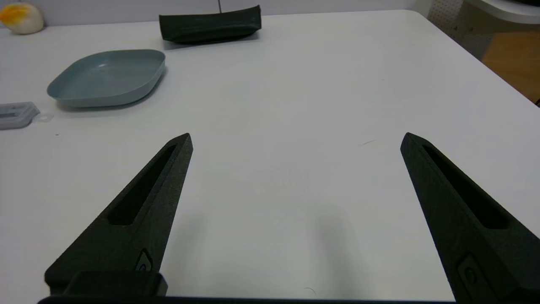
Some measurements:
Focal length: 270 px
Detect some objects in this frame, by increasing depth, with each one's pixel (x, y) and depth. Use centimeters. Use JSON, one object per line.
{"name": "gray plastic tool", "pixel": [14, 115], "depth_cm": 31.4}
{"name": "gray plastic bowl", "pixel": [112, 78], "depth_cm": 39.0}
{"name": "black pouch", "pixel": [199, 28], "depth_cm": 45.4}

